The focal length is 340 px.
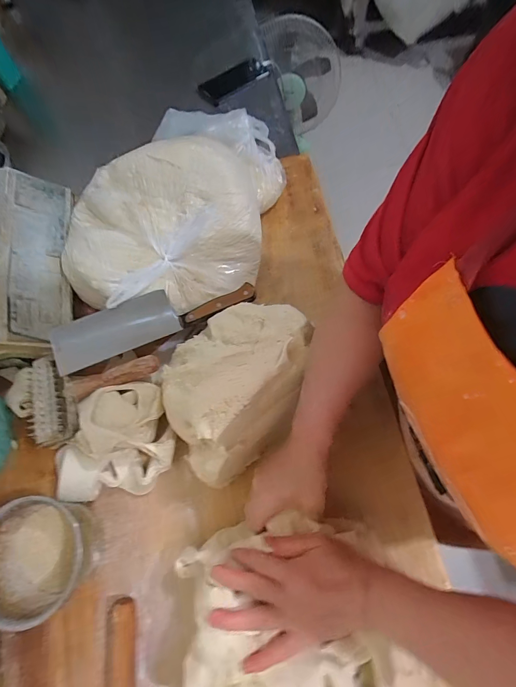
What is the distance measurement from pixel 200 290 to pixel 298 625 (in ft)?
1.407

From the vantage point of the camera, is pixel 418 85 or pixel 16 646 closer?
pixel 16 646

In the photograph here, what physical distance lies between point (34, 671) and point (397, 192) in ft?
2.221

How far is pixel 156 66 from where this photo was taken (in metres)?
1.000

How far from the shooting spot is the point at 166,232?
538 millimetres

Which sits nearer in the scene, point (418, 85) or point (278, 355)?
point (278, 355)

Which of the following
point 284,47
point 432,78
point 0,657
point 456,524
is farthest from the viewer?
point 432,78

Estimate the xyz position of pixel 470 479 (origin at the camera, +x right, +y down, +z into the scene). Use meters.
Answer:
(0.158, 0.101, 0.255)

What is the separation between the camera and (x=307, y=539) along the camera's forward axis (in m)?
0.368

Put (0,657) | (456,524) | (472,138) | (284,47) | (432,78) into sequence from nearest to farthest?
(472,138), (0,657), (456,524), (284,47), (432,78)

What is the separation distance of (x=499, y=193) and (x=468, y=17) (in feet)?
5.898

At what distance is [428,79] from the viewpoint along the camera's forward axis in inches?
54.95

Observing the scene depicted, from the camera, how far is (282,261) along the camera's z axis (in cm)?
61.0

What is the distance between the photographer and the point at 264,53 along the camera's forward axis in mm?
941

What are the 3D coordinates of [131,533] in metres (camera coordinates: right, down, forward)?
(-0.175, 0.263, 0.476)

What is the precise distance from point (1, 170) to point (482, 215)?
66.8 cm

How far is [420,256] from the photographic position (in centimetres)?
27.0

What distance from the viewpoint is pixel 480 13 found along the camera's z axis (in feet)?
4.411

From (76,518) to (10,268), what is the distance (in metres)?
0.377

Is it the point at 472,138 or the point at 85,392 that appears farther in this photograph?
the point at 85,392

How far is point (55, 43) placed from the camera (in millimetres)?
886

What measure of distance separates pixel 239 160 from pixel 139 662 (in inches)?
29.09

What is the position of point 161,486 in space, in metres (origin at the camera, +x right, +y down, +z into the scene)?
(-0.138, 0.205, 0.493)
